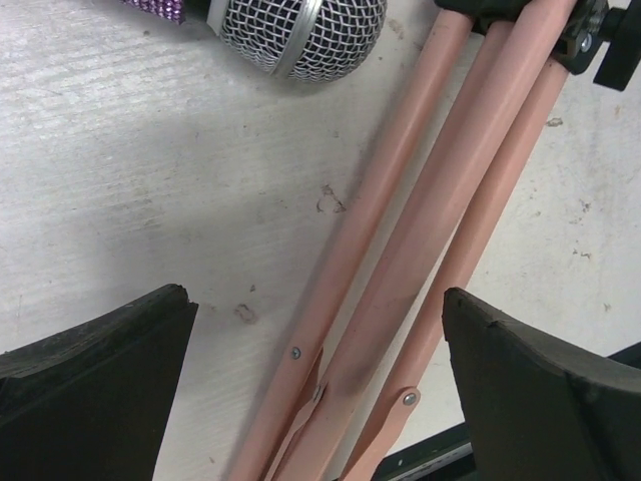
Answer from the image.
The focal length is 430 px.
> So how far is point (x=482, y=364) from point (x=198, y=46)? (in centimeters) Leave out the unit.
13.9
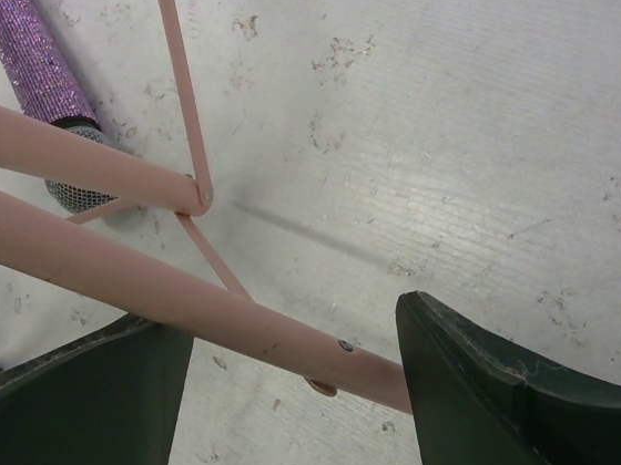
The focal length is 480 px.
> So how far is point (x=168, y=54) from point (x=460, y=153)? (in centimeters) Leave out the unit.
20.5
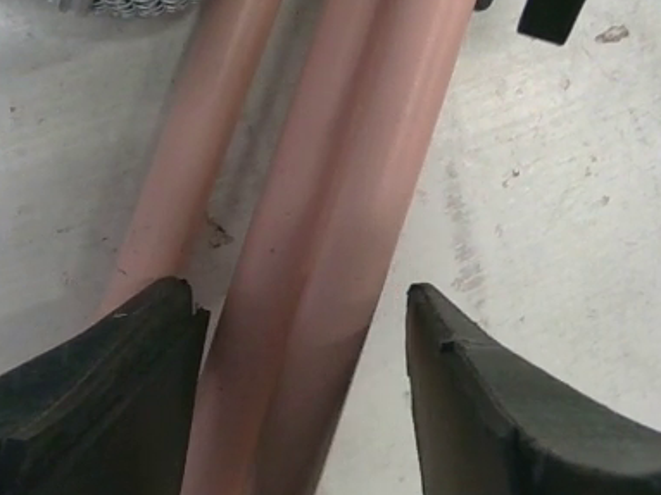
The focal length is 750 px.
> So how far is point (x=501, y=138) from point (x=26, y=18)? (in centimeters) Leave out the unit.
11.7
